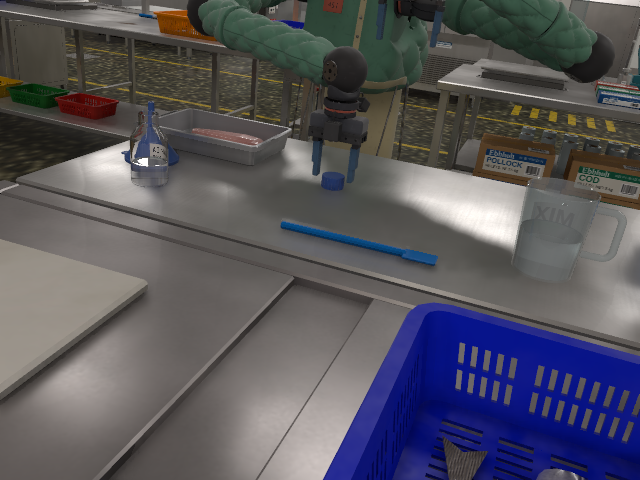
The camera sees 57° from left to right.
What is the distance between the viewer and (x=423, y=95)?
23.039ft

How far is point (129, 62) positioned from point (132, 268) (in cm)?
452.2

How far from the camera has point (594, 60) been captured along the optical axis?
1.346 m

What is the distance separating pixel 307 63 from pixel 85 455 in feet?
2.770

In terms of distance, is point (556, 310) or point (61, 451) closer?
point (61, 451)

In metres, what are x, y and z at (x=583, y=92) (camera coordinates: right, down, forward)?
(1.243, -0.696, 2.800)

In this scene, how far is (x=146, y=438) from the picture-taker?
57.4 cm

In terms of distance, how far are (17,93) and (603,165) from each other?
11.573 ft

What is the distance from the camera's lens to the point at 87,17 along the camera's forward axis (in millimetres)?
3531

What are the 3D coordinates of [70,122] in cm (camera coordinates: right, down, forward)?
(-152.3, -71.7, 362.3)

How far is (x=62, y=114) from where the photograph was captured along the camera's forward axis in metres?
3.769

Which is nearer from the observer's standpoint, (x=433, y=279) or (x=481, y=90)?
(x=433, y=279)

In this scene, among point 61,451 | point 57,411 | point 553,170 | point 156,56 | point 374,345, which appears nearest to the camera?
point 61,451

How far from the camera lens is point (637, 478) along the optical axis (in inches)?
22.38

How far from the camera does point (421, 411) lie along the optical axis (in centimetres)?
62.5

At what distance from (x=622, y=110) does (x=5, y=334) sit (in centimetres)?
250.0

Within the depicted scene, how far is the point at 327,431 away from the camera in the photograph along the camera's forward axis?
0.590 metres

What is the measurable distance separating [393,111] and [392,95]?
5.9 cm

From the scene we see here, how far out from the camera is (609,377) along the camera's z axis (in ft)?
1.893

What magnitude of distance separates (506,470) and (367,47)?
1.468 metres

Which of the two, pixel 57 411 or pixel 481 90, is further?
pixel 481 90

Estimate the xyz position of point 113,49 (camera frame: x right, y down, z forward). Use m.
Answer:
(-2.712, -2.502, 7.798)

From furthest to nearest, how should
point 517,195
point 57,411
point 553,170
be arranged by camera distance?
point 553,170 → point 517,195 → point 57,411
